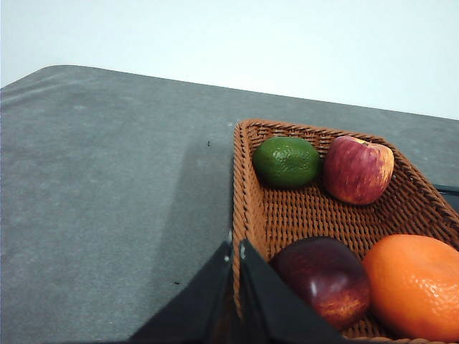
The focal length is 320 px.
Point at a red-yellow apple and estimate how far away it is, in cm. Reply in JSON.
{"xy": [357, 165], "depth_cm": 33.2}
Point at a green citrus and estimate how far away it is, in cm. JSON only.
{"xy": [285, 161], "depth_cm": 34.9}
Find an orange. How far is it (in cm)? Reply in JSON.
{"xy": [412, 269], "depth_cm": 21.2}
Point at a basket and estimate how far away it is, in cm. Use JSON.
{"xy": [273, 218], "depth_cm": 32.7}
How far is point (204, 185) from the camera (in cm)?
37.9
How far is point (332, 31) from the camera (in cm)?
66.7
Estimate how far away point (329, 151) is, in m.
0.364
